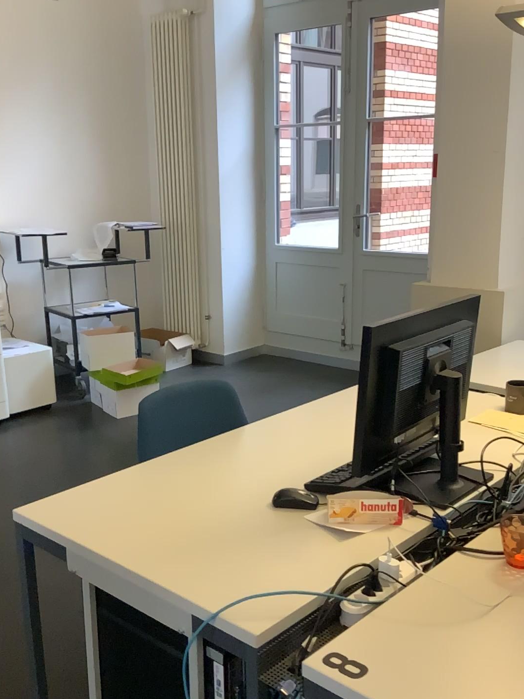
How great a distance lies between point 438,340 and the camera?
6.20ft

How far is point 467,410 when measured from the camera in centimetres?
256

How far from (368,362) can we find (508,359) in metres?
1.53

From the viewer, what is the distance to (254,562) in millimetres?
1612

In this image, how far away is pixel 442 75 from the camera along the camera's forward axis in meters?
3.58

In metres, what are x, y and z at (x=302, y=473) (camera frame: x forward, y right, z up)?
(2.09, 0.11, -0.33)

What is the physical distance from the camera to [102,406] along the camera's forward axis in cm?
496

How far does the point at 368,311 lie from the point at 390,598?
3615 millimetres

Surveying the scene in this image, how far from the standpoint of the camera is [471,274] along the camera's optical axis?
3647 millimetres

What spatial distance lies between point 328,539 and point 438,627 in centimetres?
39

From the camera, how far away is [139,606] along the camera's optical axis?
161cm

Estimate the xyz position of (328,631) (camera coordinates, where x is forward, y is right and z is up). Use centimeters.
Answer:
(148, 12, -53)

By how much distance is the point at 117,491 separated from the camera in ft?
6.41

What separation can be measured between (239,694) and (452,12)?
3.03m

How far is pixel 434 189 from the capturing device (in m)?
3.73

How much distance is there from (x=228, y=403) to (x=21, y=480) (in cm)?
186

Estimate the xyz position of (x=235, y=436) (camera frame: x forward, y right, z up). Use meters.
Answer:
(2.37, -0.08, -0.26)

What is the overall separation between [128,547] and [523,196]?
259 cm
